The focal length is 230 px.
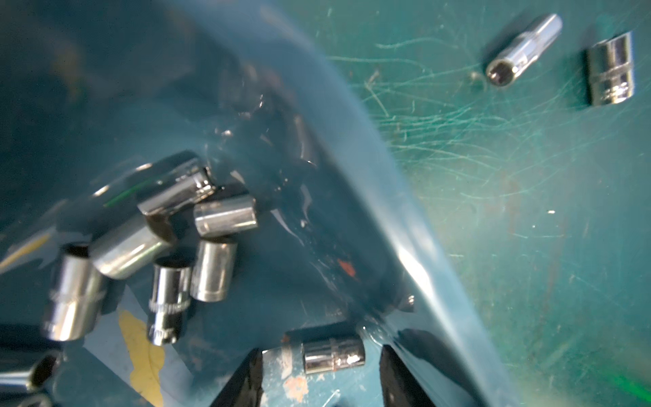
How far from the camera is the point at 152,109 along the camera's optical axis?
7.2cm

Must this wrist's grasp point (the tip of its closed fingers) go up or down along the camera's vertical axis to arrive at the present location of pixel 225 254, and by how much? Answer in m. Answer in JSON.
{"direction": "up", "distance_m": 0.037}

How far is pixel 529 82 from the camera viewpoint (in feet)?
0.327

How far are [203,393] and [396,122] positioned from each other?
128mm

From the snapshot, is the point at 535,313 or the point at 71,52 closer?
the point at 71,52

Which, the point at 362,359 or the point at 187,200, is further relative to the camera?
the point at 362,359

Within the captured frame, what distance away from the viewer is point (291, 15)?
0.075 m

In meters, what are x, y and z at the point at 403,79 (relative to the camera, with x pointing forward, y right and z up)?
(0.088, 0.031, 0.048)

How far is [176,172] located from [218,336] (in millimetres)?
60

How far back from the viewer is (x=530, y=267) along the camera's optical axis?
0.400ft

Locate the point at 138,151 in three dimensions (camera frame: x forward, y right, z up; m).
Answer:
(0.073, -0.059, 0.018)

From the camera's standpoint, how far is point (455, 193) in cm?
10.3

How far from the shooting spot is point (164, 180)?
0.251ft

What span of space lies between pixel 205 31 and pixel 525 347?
0.212 metres

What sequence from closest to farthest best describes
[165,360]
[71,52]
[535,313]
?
[71,52]
[165,360]
[535,313]

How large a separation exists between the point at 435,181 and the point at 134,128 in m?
0.113

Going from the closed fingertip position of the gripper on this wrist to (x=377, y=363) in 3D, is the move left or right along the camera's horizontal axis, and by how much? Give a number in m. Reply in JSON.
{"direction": "right", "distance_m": 0.025}

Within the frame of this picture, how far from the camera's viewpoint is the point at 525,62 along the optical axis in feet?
0.297

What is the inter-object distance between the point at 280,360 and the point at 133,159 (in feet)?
0.290

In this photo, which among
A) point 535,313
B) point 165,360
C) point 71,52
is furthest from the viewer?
point 535,313

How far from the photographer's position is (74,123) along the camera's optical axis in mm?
68

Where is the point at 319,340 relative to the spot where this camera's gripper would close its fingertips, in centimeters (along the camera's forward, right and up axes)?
(0.3, -0.2, -0.2)

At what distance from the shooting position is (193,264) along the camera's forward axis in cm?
7.8

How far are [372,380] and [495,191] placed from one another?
10.1 centimetres

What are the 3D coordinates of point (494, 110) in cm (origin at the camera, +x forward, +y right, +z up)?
(9.9, 7.5, 4.1)

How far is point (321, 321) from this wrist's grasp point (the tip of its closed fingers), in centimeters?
0.7

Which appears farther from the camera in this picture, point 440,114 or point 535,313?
point 535,313
